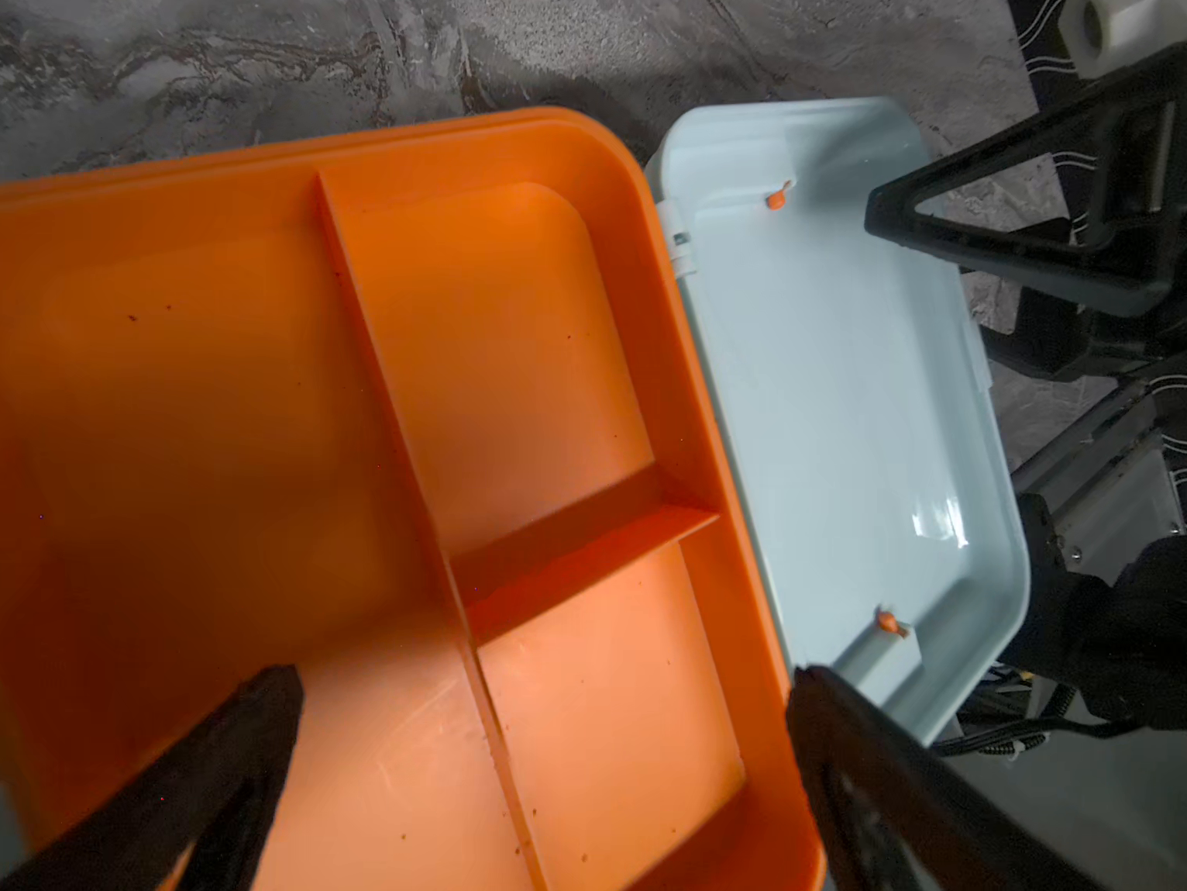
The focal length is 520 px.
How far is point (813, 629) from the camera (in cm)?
18.9
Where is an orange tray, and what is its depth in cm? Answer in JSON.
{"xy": [284, 402], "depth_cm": 12.6}
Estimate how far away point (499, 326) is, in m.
0.147
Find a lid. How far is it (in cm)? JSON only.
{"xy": [837, 340], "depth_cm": 20.7}
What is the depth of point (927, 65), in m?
0.387
